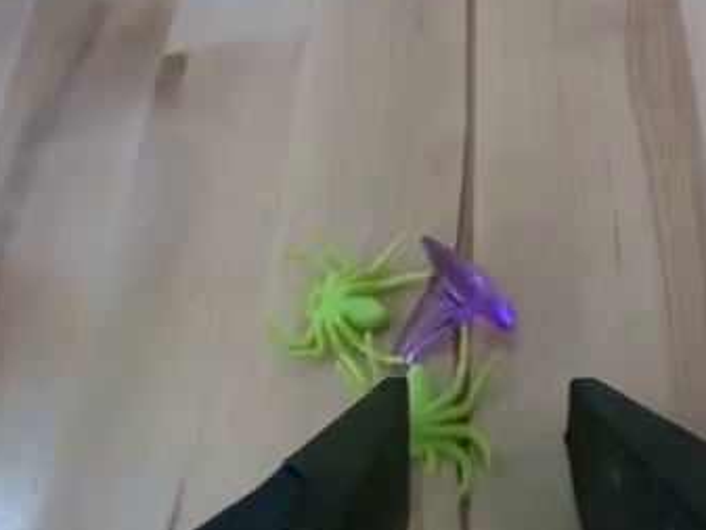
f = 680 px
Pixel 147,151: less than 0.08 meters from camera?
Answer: No.
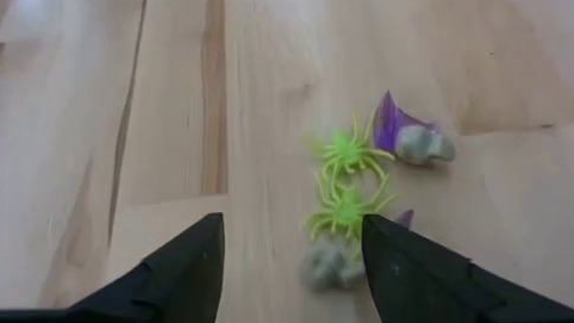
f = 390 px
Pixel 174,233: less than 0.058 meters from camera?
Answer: No.
